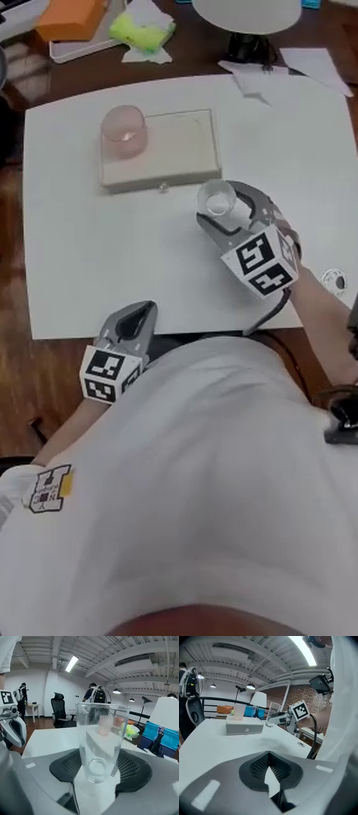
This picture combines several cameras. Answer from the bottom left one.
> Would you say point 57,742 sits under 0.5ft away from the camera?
no
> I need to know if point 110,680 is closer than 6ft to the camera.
no
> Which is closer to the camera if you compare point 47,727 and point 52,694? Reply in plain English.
In this photo, of point 47,727 and point 52,694, the one closer to the camera is point 47,727.
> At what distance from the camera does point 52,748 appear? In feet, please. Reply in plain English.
From the lens, point 52,748 is about 1ft away.
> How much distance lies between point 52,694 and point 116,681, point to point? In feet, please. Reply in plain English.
The real-world distance between point 52,694 and point 116,681 is approximately 14ft.
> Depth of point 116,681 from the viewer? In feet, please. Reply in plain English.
In this image, the depth of point 116,681 is roughly 10ft.
